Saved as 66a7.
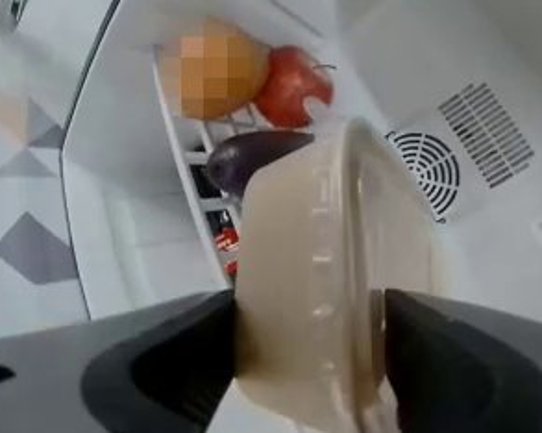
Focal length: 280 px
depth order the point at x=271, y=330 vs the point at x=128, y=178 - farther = The point at x=128, y=178.
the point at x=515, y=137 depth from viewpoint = 17.1 cm.
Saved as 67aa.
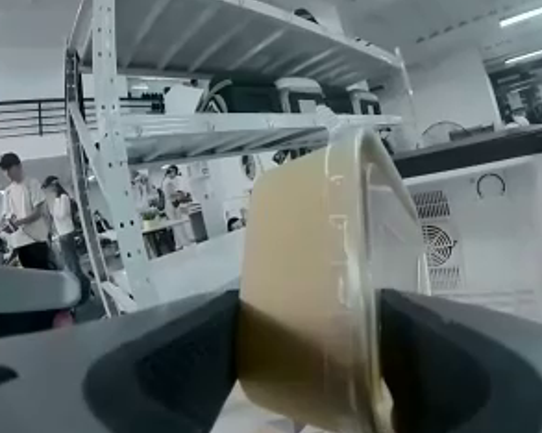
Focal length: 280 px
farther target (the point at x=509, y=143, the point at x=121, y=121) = The point at x=121, y=121.
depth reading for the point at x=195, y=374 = 7.8 cm.
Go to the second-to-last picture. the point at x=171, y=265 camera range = 32.5 cm.
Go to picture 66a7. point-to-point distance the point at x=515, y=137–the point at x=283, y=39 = 23.2 cm.
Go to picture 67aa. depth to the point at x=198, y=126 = 65.8 cm.
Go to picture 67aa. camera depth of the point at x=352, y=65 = 154.7 cm.
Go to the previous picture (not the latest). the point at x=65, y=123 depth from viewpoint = 25.6 cm.
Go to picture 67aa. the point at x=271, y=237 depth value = 9.9 cm.
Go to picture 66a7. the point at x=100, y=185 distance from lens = 30.8 cm.
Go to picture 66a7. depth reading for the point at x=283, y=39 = 23.7 cm.
